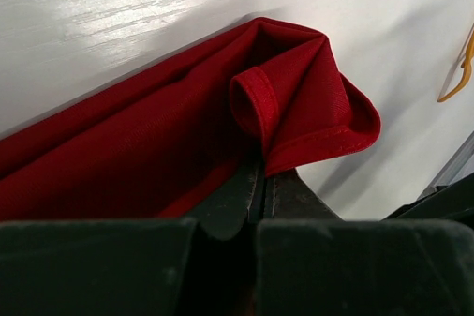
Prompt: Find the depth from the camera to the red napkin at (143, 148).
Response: 4.1 inches

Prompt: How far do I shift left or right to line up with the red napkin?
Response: 1.4 inches to the left

